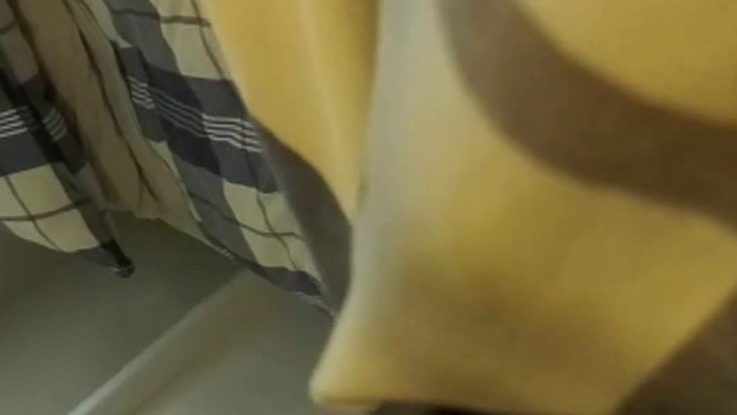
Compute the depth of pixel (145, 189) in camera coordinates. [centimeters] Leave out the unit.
164.1
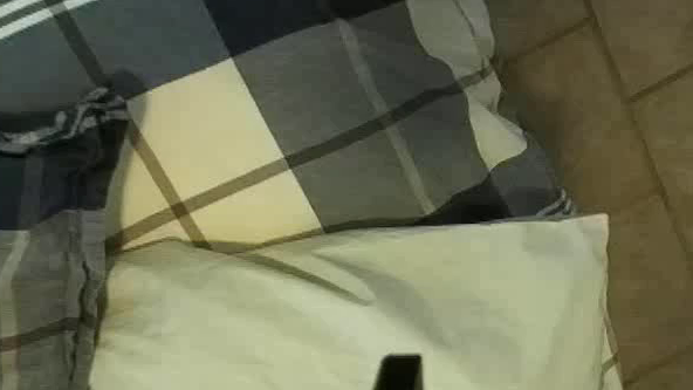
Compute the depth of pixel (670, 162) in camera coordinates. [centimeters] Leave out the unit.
139.2
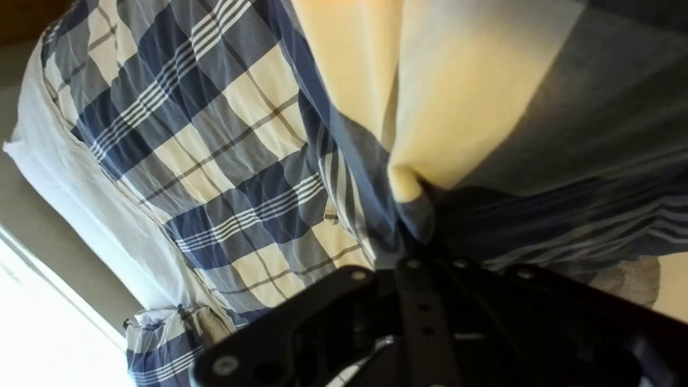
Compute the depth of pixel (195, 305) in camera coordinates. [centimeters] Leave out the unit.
123.8
